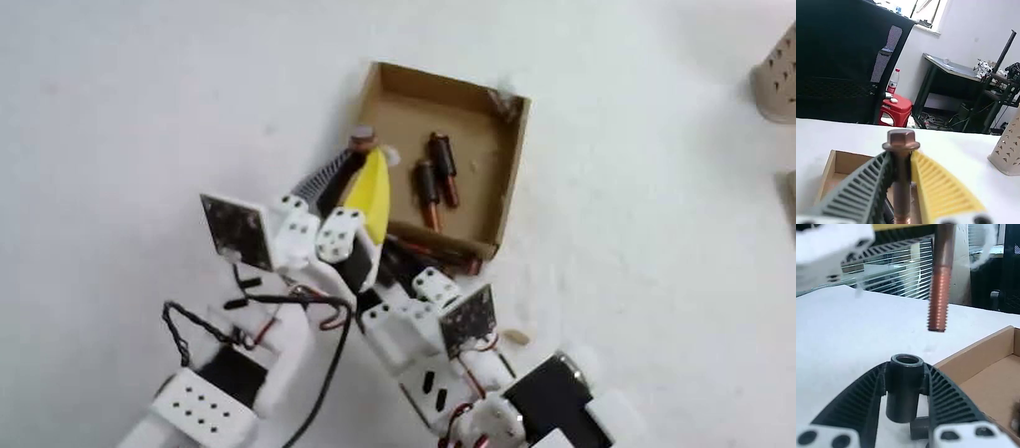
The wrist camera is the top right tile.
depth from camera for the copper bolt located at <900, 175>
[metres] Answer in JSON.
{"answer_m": 0.120}

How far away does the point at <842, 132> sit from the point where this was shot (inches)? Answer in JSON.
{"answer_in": 19.2}

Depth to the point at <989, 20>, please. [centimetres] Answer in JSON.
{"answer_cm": 250.0}

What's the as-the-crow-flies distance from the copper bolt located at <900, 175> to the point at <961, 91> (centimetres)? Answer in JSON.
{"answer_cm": 265.9}

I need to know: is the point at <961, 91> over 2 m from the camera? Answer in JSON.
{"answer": true}

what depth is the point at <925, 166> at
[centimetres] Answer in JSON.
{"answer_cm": 11.1}

